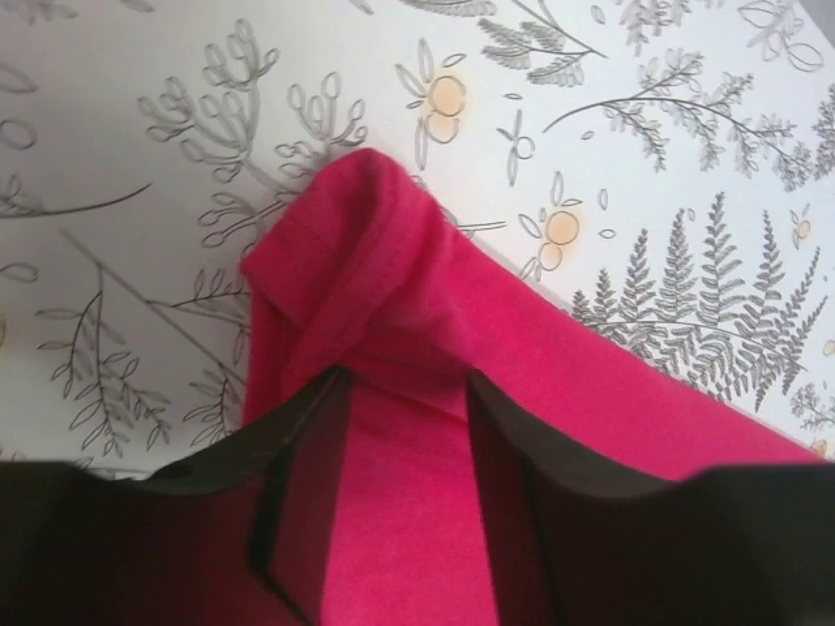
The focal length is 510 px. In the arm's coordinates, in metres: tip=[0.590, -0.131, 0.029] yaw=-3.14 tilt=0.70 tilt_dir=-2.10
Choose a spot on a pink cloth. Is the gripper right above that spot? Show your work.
Pink cloth: pixel (367, 283)
Going straight down, the gripper lands at: (397, 374)
Error right in the picture ≈ -0.011 m
Error up in the picture ≈ 0.030 m
Picture right, in the arm's axes = (cos(yaw), sin(yaw)) = (cos(-3.14), sin(-3.14)) = (-1.000, -0.002)
Picture up, in the arm's axes = (-sin(yaw), cos(yaw)) = (0.002, -1.000)
Move = error right · picture right + error up · picture up = -0.011 · (-1.000, -0.002) + 0.030 · (0.002, -1.000) = (0.011, -0.030) m
New position = tip + move = (0.590, -0.131) + (0.011, -0.030) = (0.601, -0.161) m
Length of the move = √(0.011² + (-0.030)²) = 0.032 m
Lined up (within 0.02 m)? 0.032 ≥ 0.02, so no
